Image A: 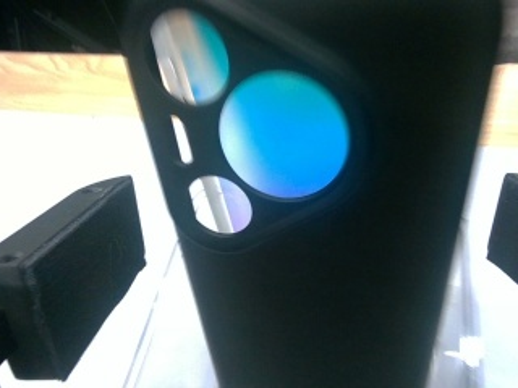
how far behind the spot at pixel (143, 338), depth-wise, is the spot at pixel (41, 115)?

roughly 12.3 centimeters

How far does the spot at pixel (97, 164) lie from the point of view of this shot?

roughly 26.8 centimeters

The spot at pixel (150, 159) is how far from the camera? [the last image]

roughly 25.9 centimeters

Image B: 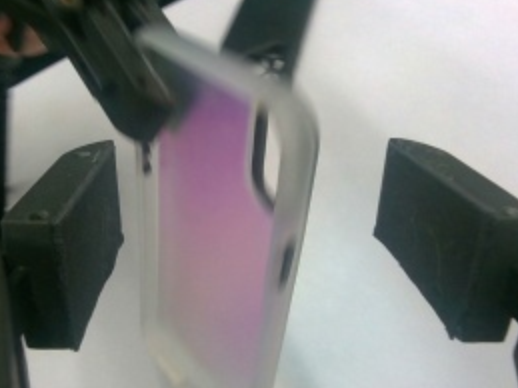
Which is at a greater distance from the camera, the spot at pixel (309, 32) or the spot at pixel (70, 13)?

the spot at pixel (309, 32)

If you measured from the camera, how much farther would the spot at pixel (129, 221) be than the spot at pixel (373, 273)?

roughly 6.4 centimeters

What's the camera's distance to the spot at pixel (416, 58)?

roughly 34.4 centimeters

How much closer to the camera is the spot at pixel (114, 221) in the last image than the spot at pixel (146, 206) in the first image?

14.2 centimeters

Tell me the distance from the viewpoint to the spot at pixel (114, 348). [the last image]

roughly 25.5 centimeters

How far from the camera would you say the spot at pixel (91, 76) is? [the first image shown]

roughly 36.3 centimeters

